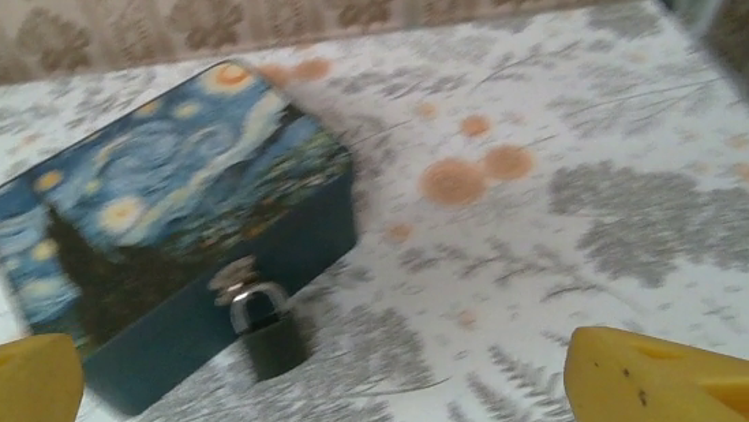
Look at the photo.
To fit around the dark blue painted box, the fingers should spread 171 mm.
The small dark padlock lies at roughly 273 mm from the camera.
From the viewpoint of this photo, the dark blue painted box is 262 mm away.
